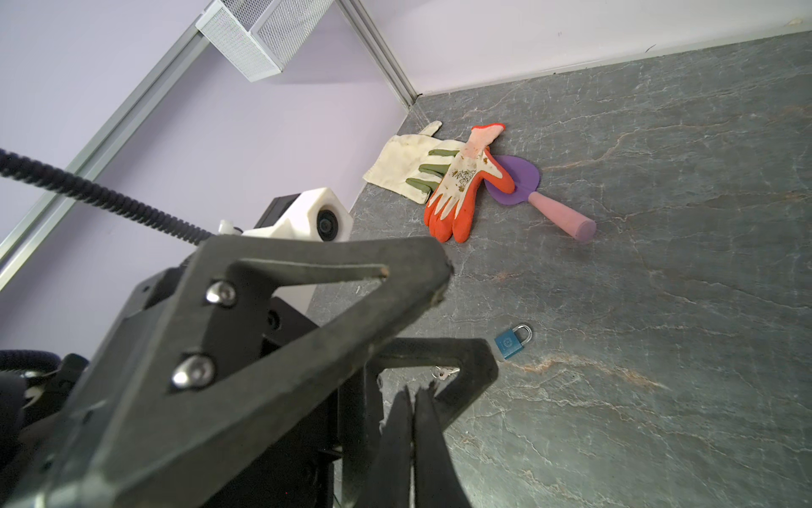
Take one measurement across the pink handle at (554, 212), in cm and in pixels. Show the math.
True size ≈ 10.0 cm
Edges: (528, 198), (594, 235)
Apparent size = √((594 - 528)² + (235 - 198)²) = 76 px
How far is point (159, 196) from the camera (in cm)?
48.8
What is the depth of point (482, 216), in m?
0.45
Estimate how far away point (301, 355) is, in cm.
6.2
